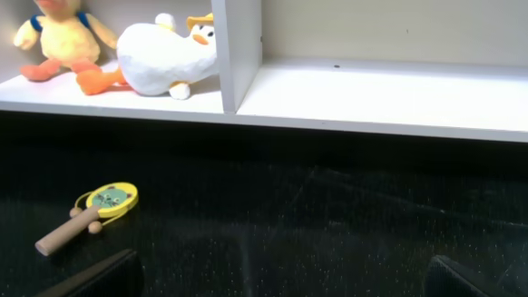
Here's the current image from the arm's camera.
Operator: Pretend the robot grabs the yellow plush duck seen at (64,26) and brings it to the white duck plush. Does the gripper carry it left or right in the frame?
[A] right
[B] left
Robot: A
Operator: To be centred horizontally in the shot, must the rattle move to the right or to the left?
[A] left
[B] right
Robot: B
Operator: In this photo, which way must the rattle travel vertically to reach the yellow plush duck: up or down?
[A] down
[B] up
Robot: B
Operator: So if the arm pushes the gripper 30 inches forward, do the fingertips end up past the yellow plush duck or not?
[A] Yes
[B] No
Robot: A
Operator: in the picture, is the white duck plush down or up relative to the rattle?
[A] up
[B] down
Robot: A
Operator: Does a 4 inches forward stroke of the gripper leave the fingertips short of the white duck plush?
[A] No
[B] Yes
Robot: B
